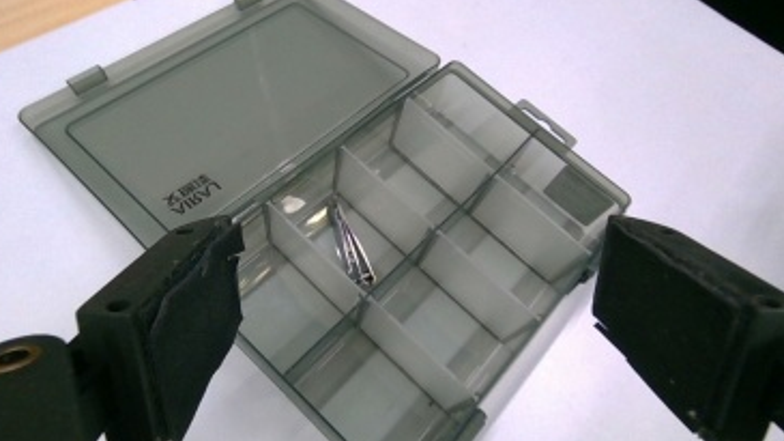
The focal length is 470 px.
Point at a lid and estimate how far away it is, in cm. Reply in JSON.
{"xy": [181, 127], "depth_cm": 25.2}
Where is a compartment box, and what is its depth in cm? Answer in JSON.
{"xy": [286, 117], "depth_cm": 27.0}
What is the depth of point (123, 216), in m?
0.22
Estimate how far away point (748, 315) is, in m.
0.07
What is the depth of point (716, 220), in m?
0.32
